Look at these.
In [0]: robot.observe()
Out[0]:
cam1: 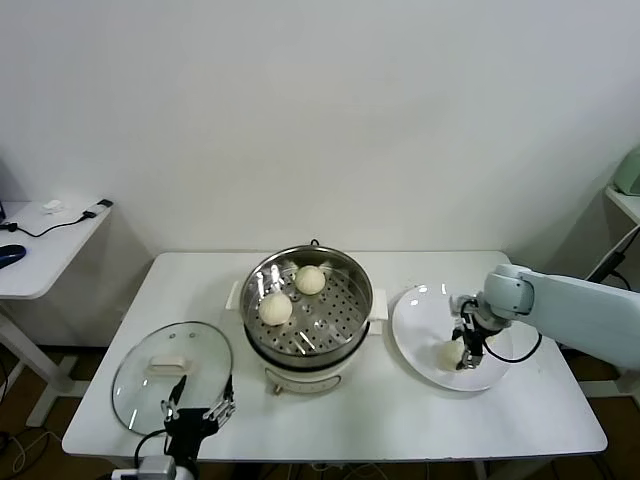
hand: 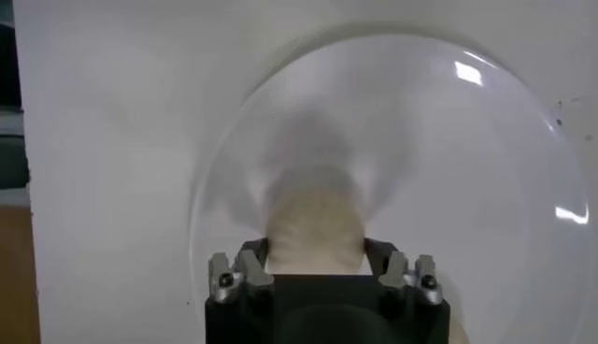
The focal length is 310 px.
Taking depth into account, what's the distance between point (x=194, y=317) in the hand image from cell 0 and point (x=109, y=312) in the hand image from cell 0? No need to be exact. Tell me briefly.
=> ~66 mm
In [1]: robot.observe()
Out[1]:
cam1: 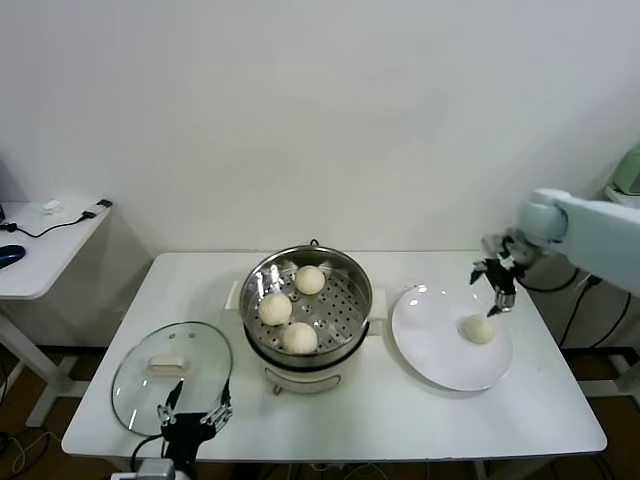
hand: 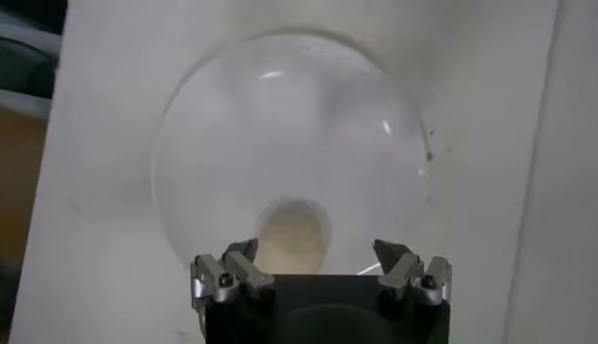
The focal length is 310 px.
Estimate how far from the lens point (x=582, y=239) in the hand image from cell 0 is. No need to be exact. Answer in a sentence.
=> It's roughly 244 mm from the lens.
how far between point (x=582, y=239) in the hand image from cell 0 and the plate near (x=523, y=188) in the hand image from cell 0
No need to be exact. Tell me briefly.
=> Around 60 mm, point to point.
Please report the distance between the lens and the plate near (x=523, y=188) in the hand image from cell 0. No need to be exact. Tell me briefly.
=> Depth: 249 mm.
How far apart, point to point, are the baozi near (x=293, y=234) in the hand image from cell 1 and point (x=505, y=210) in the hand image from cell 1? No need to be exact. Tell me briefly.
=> approx 280 mm
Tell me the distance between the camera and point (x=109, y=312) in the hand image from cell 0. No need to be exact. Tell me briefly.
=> 236 mm.
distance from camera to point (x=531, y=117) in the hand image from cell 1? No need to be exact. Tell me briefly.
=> 400 mm.
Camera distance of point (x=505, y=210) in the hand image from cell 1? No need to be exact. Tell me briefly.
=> 399 mm or so.
